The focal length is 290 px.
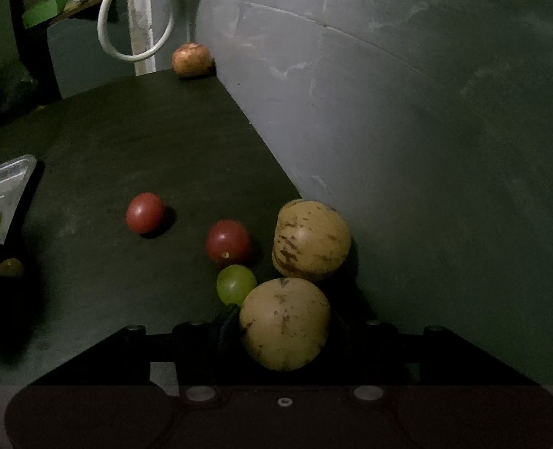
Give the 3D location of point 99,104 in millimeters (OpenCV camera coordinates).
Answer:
(-277, -193, 358)

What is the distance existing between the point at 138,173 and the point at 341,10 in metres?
0.227

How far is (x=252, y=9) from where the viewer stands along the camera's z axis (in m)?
0.236

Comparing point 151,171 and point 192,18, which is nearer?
point 151,171

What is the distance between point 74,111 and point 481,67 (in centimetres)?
49.9

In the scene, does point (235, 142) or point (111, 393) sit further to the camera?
point (235, 142)

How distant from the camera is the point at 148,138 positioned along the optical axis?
29.6cm

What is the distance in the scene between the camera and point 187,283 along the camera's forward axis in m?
0.188

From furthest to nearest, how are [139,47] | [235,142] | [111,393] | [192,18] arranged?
[139,47], [192,18], [235,142], [111,393]

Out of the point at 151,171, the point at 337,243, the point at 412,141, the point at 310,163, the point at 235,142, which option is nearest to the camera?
the point at 412,141

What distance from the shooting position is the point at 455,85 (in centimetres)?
9.1

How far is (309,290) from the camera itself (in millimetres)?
130

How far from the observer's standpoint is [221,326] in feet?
0.355

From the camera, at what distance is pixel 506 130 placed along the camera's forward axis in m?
0.076

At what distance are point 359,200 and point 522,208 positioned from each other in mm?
110

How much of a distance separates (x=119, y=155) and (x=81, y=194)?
6.4 cm

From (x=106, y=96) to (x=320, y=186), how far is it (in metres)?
0.394

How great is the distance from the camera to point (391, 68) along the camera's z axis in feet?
0.394

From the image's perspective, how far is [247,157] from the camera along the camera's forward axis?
0.921 ft

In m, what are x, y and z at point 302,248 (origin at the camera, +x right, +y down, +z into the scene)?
(0.015, 0.014, 0.163)

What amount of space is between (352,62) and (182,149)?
20.0 centimetres

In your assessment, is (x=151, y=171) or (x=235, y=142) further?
(x=235, y=142)

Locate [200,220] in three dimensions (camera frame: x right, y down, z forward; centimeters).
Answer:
(-6.1, -0.3, 22.4)
